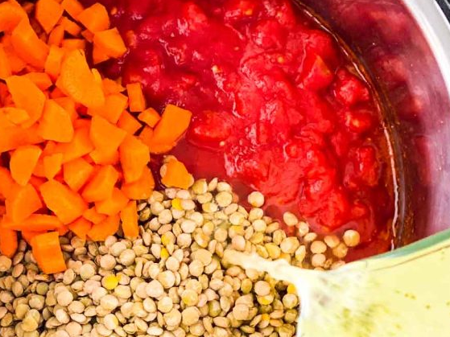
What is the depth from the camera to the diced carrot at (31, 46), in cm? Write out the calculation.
Edge pixels: (15, 27), (43, 68)
True size across the line of sight: about 1.9 cm
Apparent size = sqrt((43 - 15)^2 + (68 - 27)^2) = 50 px
Focal length: about 760 px
Depth = focal length * true size / apparent size = 760 * 1.9 / 50 = 28.9 cm
